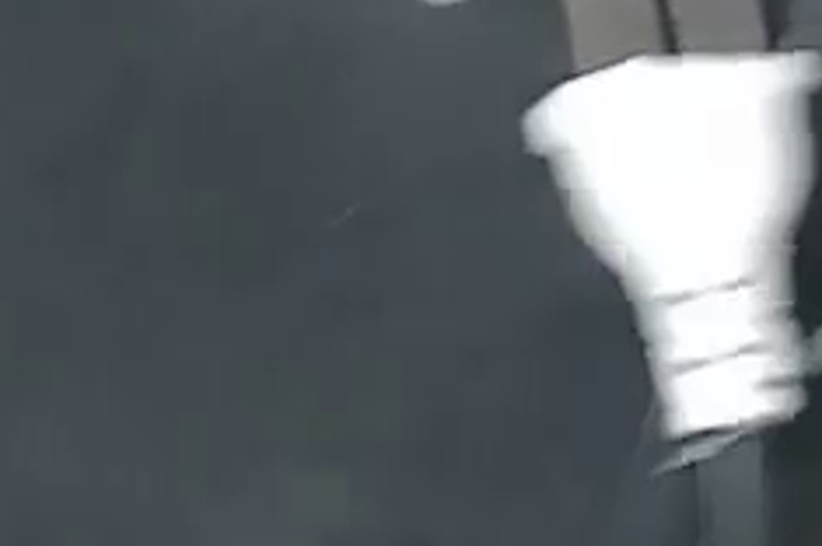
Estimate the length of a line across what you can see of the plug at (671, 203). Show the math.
True span ≈ 4.4 cm
Endpoints: (671, 57), (671, 435)
Span in pixels = 435 - 57 = 378 px
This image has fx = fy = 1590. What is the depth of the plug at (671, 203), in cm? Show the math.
Depth = focal length · true span / span in pixels = 1590 · 4.4 / 378 = 18.5 cm
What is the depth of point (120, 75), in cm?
19.8
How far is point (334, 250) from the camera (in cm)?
19.4
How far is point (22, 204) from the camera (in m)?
0.202
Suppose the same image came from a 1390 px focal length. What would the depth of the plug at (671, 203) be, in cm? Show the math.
Depth = focal length · true span / span in pixels = 1390 · 4.4 / 378 = 16.2 cm
